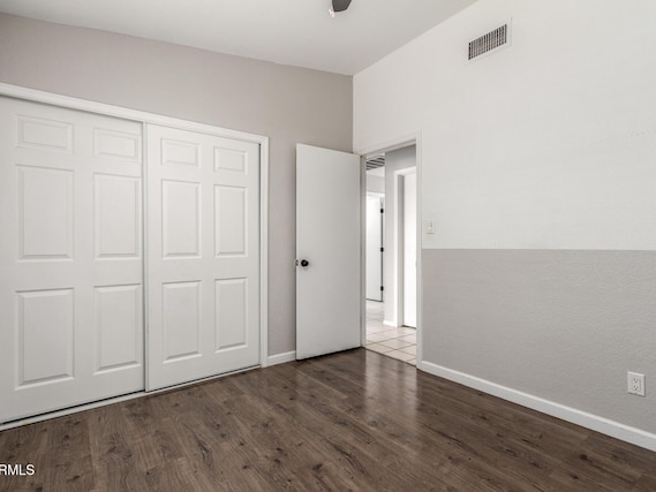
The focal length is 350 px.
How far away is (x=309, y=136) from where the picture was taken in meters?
3.53

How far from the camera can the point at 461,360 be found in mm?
2831

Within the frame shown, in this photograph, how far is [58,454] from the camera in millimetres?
1876

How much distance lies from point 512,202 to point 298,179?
71.8 inches

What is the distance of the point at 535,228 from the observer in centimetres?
239

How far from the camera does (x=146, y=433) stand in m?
2.09

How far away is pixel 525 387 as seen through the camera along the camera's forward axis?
2438mm

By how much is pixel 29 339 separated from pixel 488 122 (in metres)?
3.50

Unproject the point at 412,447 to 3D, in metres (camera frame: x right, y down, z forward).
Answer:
(0.46, 1.10, 1.94)

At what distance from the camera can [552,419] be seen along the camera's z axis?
224cm

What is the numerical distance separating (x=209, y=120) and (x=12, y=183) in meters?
1.41

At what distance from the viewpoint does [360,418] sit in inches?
89.0

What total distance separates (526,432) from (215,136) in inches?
121

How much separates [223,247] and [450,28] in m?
2.59

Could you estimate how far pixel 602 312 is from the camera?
209 cm

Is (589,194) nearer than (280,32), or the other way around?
(589,194)

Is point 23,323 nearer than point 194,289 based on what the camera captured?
Yes

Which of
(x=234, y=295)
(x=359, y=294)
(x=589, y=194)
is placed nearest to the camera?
(x=589, y=194)

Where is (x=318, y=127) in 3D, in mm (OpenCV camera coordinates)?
(-97, -1211, 3600)

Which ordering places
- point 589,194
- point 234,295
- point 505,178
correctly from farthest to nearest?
point 234,295
point 505,178
point 589,194

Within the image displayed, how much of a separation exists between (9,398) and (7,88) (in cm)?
194

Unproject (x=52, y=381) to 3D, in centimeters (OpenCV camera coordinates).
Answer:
(-184, 91, 232)

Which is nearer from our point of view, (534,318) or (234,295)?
(534,318)
